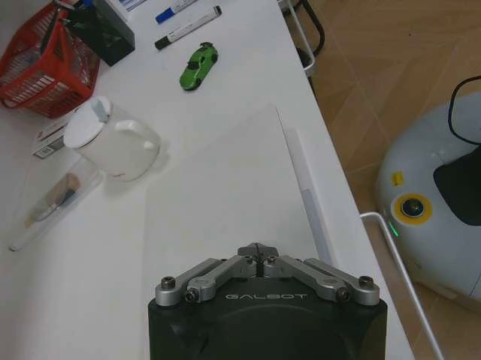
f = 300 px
Query: narrower than 20 millimetres, the small green toy car?
A) Yes
B) No
Result: B
Query: How far away does the small green toy car sit from the point where this was shot?
A) 248 millimetres
B) 461 millimetres
Result: B
Query: what length is the small green toy car
A) 56 millimetres
B) 183 millimetres
C) 84 millimetres
D) 124 millimetres
Result: C
